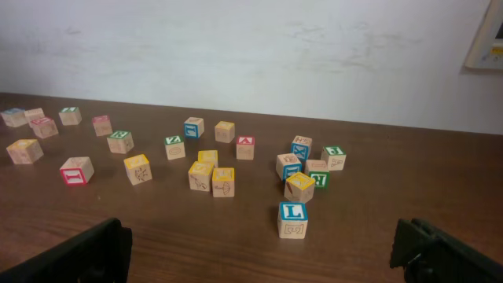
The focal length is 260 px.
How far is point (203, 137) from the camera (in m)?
0.523
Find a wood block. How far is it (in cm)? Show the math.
Pixel: (222, 181)
Endpoints: (223, 168), (223, 196)
Size in the image = 196 − 168 = 28 px
Actual size ≈ 4.0 cm
Distance from the camera = focal length × actual size / size in the image = 260 × 4.0 / 28 = 37.1 cm
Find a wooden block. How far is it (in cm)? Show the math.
Pixel: (25, 149)
Endpoints: (19, 140), (31, 163)
Size in the image = √((31 − 19)² + (163 − 140)²) = 26 px
Actual size ≈ 4.3 cm
Distance from the camera = focal length × actual size / size in the image = 260 × 4.3 / 26 = 43.0 cm
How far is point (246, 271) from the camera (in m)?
0.266
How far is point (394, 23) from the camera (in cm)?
49.0
